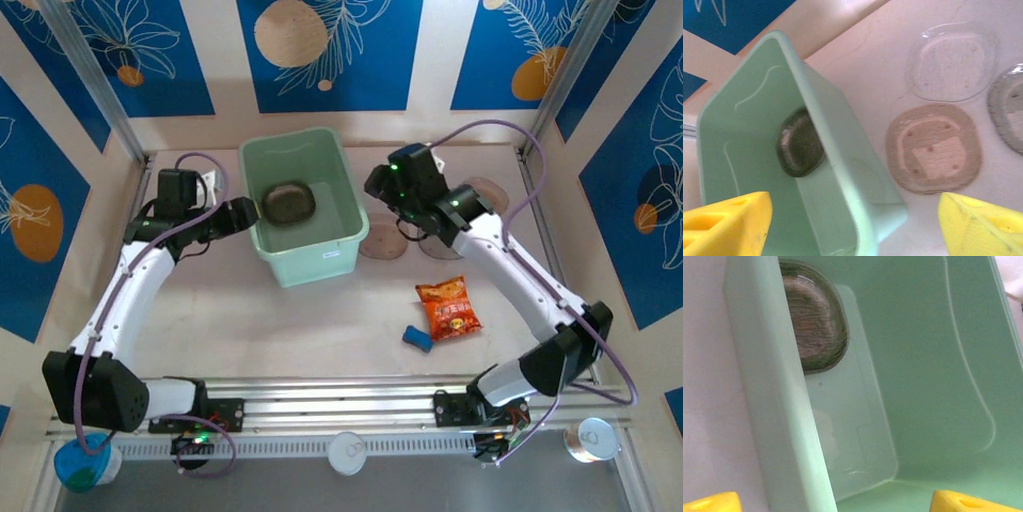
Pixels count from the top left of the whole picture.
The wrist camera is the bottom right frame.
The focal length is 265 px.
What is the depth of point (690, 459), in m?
0.268
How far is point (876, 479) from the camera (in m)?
0.376
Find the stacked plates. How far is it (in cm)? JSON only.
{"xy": [814, 318], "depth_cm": 36.1}
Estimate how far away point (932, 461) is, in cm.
34.8
